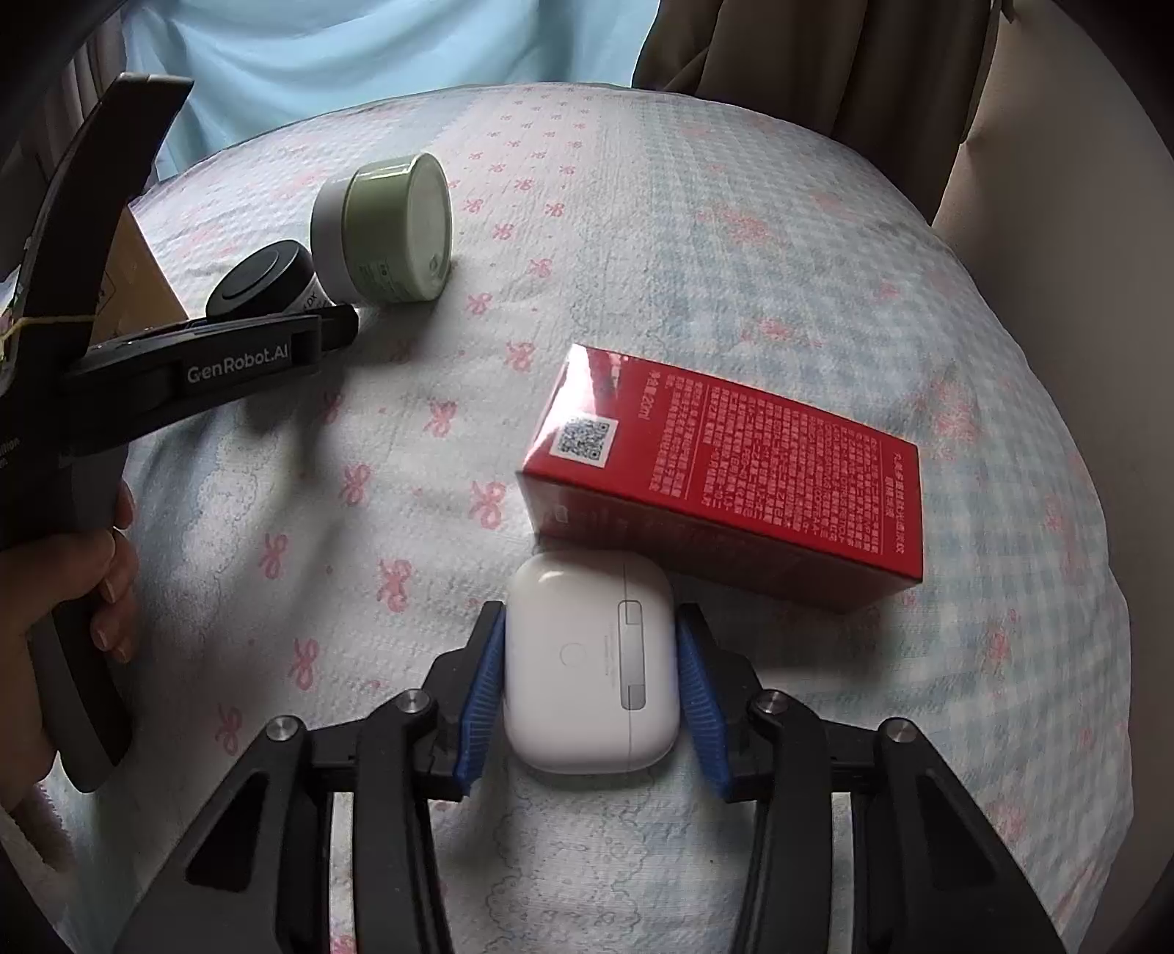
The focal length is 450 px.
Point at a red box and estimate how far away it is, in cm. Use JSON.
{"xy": [734, 478], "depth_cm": 10.2}
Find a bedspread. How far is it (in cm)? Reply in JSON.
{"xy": [660, 257], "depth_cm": 19.9}
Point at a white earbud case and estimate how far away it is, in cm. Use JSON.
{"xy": [588, 664], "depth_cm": 10.1}
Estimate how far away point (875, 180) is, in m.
0.325
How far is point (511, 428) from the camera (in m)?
0.151
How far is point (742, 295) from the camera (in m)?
0.189
